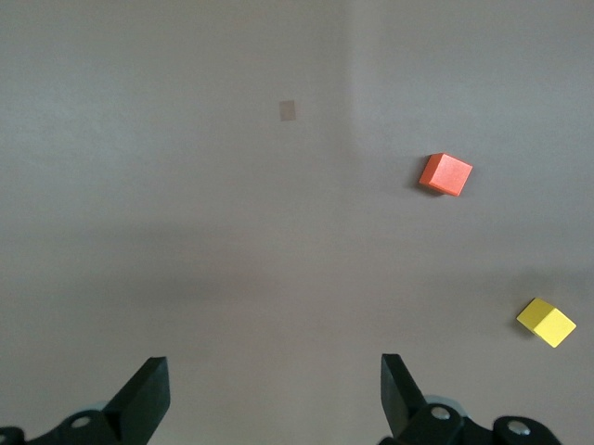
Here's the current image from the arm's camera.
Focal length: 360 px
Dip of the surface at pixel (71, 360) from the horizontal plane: 0 deg
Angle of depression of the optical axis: 81 deg
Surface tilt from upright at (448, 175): 88 deg
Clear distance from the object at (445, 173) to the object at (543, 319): 9 in
